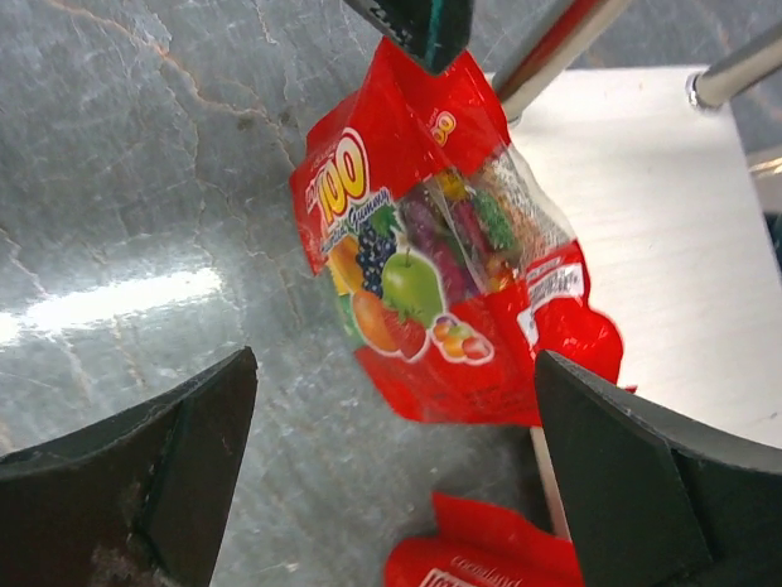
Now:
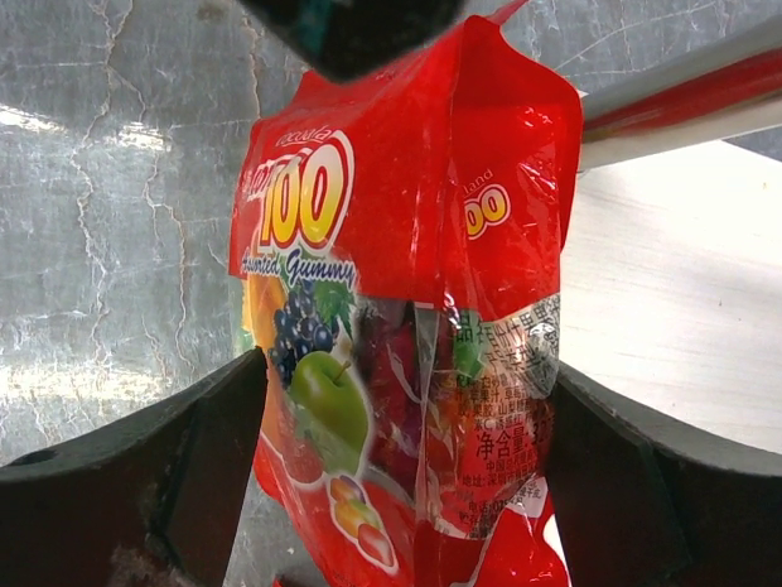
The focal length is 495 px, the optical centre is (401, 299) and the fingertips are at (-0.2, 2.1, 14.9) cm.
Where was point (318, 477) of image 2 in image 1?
[425, 337]
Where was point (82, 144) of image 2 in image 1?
[197, 231]
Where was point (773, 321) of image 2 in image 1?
[691, 168]
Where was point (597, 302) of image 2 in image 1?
[566, 195]
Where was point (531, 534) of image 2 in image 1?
[581, 306]
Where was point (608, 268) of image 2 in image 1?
[562, 172]
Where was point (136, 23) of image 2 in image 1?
[204, 146]
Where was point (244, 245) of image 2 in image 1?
[318, 239]
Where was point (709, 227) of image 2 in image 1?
[615, 124]
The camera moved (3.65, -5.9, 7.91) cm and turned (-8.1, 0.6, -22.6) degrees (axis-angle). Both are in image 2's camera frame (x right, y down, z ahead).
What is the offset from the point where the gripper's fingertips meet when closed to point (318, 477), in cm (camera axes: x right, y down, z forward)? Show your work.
In image 1: (425, 337)
Lens distortion: small
Without the rotation = (425, 337) rotated by (8.1, -0.6, 22.6) degrees = (417, 274)
Shift in y = 274 - 477 = -203 px
Pixels from centre = 274 - 299 = -25 px
Depth = (focal length * move down - pixels from centre * move ahead) / shift = (495 * (-5.9) - (-25) * 7.91) / (-203) = (-2920.5 - (-197.75)) / (-203) = -2722.75 / (-203) = 13.4 cm
Right of the camera = (x - centre x) * depth / focal length = (318 - 401) * 13.4 / 495 = -2.2 cm
Down from the camera = (y - centre y) * depth / focal length = (477 - 299) * 13.4 / 495 = 4.8 cm
From the fingertips = (right, down, depth) - fingertips = (-2.2, 4.8, 13.4) - (-0.2, 2.1, 14.9) = (-2.0, 2.7, -1.5) cm
Would closing now pinch that exact spot? maybe
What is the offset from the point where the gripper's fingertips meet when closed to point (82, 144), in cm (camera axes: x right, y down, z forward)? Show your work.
In image 1: (197, 231)
Lens distortion: small
Without the rotation = (197, 231) rotated by (8.1, -0.6, 22.6) degrees = (240, 80)
Shift in x = 240 - 82 = 158 px
Pixels from centre = 240 - 401 = -161 px
Depth = (focal length * move right - pixels from centre * move ahead) / shift = (495 * 3.65 - (-161) * 7.91) / 158 = (1806.75 - (-1273.51)) / 158 = 3080.26 / 158 = 19.5 cm
Right of the camera ≈ -12.8 cm
Down from the camera ≈ -6.2 cm
From the fingertips = (right, down, depth) - fingertips = (-12.8, -6.2, 19.5) - (-0.2, 2.1, 14.9) = (-12.6, -8.3, 4.6) cm
Would closing now pinch that exact spot? no
